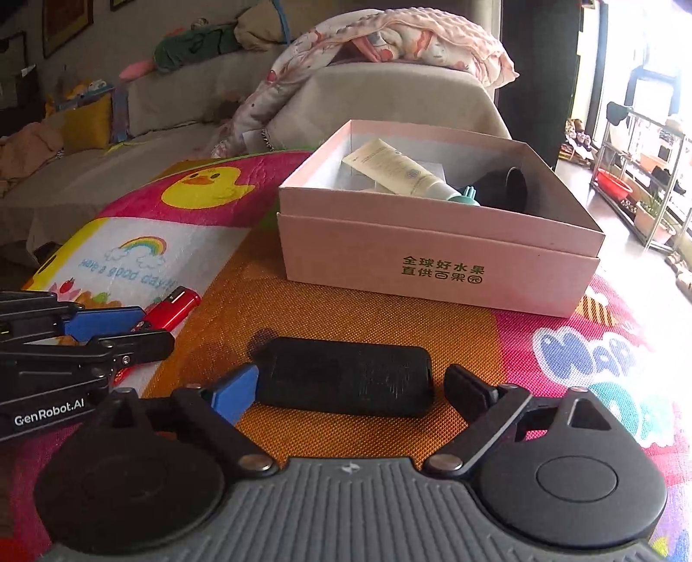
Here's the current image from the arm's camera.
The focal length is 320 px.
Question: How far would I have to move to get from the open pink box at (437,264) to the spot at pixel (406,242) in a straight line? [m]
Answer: 0.023

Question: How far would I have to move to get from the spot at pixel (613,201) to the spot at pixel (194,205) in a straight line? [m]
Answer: 2.623

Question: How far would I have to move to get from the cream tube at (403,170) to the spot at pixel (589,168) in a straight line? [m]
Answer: 3.196

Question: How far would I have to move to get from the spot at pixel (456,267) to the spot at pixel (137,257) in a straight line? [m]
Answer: 0.257

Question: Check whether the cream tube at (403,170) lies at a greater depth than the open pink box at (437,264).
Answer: yes

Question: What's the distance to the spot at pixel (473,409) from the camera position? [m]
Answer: 0.102

